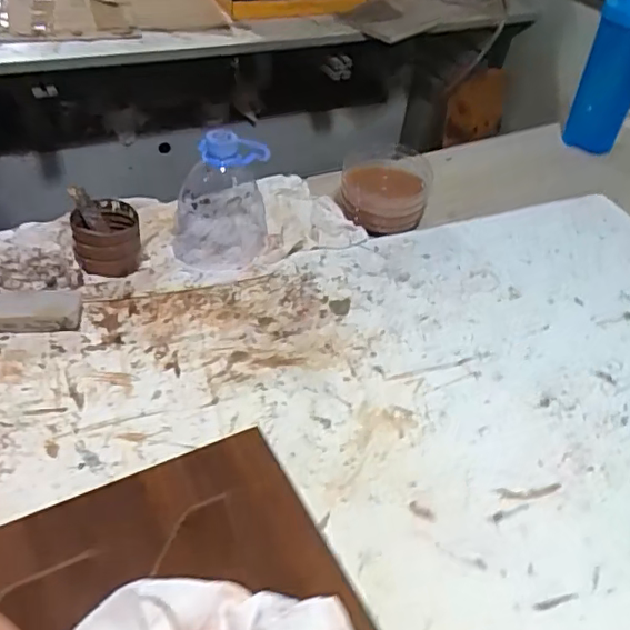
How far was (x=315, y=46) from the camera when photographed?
1.34 meters

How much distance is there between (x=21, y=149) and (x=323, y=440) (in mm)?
1372

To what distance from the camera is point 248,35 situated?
4.104ft

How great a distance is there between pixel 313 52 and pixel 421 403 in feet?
3.43

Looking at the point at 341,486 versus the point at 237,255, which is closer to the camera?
the point at 341,486

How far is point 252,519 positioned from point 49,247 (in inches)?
15.44

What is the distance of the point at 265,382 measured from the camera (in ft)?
1.84

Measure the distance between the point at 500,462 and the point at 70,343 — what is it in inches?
15.18

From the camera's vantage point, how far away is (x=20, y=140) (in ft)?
5.08

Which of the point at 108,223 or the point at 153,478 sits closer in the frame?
the point at 153,478

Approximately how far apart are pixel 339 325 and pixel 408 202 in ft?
0.56

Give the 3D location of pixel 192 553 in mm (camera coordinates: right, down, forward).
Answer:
(-80, 155, 419)

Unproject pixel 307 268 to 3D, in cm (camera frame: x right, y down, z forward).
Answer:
(-0.8, -5.0, 67.8)

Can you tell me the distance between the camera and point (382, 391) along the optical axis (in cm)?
56.5

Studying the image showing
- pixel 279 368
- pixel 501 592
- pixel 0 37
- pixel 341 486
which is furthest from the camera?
pixel 0 37

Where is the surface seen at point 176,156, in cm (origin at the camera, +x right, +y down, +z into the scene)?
(-36.7, -42.1, 167.5)

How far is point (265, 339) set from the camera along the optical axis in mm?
596

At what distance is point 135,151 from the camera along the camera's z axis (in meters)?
1.65

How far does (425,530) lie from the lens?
1.548ft

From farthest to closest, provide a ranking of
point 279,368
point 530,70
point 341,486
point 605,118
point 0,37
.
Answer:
point 530,70 > point 0,37 > point 605,118 > point 279,368 > point 341,486

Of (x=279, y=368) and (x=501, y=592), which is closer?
(x=501, y=592)

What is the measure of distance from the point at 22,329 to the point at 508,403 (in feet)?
1.44

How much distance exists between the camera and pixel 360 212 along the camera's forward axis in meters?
0.72
